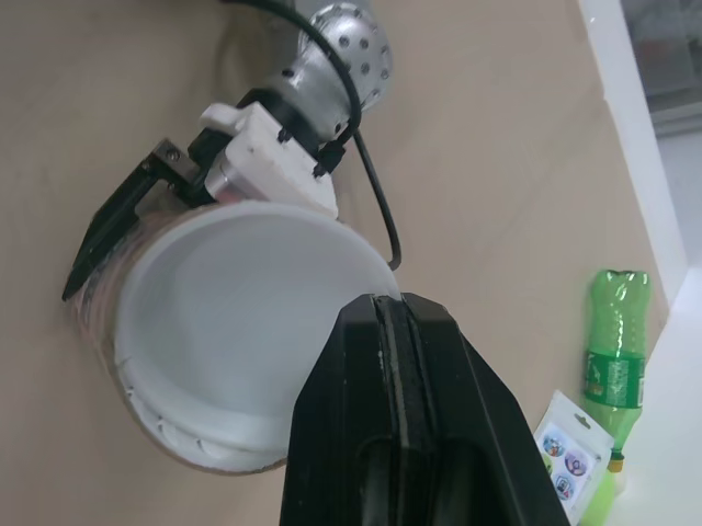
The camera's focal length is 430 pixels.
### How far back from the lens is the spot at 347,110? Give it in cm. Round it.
Roughly 24 centimeters from the viewpoint.

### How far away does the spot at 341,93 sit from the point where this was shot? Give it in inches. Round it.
About 9 inches from the camera.

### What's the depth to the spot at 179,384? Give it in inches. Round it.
Depth: 4 inches.

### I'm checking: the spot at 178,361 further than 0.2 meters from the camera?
No

